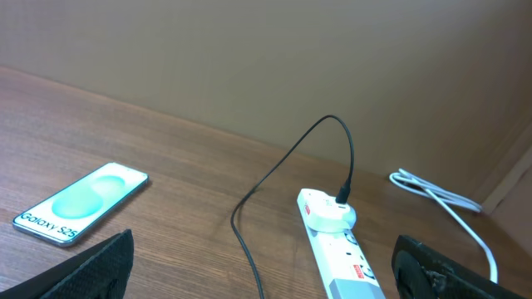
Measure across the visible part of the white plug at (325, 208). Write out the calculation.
Actual span ≈ 5.4 cm
Endpoints: (316, 230), (332, 196)
Apparent span = √((332 - 316)² + (230 - 196)²) = 38 px
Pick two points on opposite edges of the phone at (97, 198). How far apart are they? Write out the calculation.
Actual span ≈ 14.8 cm
Endpoints: (34, 236), (143, 172)
Apparent span = √((143 - 34)² + (236 - 172)²) = 126 px
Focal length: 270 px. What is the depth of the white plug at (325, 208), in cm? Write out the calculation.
Distance = focal length × actual span / apparent span = 270 × 5.4 / 38 = 38.4 cm
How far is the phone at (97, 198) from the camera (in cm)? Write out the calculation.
Distance = focal length × actual span / apparent span = 270 × 14.8 / 126 = 31.7 cm
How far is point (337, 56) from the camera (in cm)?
56.2
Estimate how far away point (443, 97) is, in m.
0.580
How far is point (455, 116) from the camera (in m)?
0.594
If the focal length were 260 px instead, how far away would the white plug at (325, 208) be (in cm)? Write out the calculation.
Distance = focal length × actual span / apparent span = 260 × 5.4 / 38 = 36.9 cm
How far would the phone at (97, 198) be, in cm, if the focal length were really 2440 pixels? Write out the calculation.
Distance = focal length × actual span / apparent span = 2440 × 14.8 / 126 = 286.6 cm
